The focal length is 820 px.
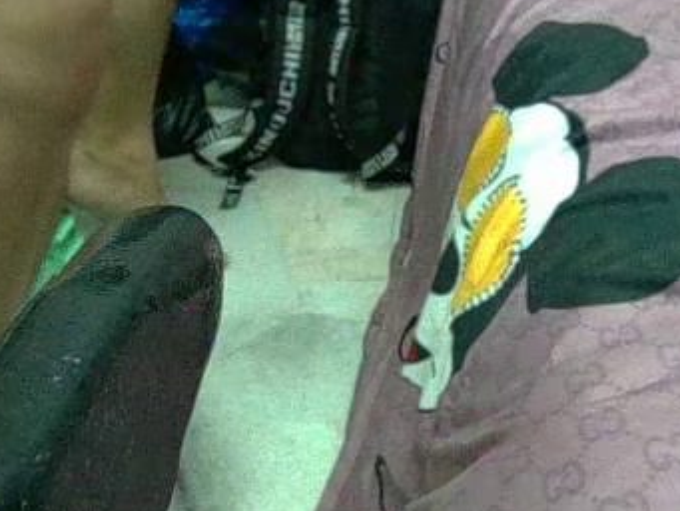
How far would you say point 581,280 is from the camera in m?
0.33

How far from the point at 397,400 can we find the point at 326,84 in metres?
0.63

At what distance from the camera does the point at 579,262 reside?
34.2 centimetres

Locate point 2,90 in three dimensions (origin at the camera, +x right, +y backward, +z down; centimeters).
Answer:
(-17.0, -42.3, -8.4)

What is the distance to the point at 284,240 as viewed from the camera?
40.79 inches

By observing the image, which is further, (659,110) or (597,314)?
(659,110)

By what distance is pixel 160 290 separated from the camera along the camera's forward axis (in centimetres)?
8.1

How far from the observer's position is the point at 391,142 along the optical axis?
1.06 metres

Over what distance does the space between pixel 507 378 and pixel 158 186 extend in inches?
26.55

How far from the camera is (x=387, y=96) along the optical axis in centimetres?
105.3

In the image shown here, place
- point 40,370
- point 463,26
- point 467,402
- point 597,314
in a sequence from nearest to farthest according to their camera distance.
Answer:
point 40,370 → point 597,314 → point 467,402 → point 463,26

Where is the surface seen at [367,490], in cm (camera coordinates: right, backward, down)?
(2.0, -57.7, 16.4)

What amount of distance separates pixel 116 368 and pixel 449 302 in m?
0.39

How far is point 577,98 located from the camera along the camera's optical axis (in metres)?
0.43

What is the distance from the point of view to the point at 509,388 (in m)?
0.32

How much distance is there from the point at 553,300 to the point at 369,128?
29.92 inches

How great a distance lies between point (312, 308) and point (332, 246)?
106mm

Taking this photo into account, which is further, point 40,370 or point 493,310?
point 493,310

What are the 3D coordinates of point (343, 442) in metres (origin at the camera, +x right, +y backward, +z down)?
(0.005, -0.802, 0.182)

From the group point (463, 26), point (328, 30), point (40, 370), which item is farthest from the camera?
point (328, 30)

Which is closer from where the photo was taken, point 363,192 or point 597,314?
point 597,314

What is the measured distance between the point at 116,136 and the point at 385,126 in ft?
1.16

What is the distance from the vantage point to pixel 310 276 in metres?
0.98
